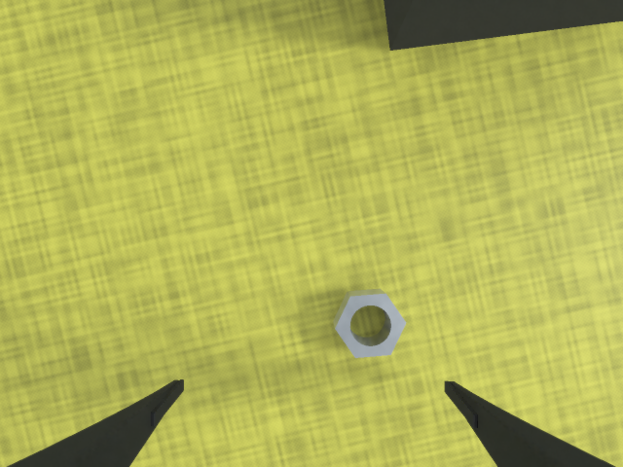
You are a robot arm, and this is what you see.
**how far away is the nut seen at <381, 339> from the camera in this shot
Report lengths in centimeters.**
17.0 cm

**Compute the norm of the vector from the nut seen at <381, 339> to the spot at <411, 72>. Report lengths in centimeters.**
11.7 cm

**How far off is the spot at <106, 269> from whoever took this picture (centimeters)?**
17.8 cm

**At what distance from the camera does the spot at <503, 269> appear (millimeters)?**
179 mm

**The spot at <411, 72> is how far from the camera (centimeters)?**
17.8 cm

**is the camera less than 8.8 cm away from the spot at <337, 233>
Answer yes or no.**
no

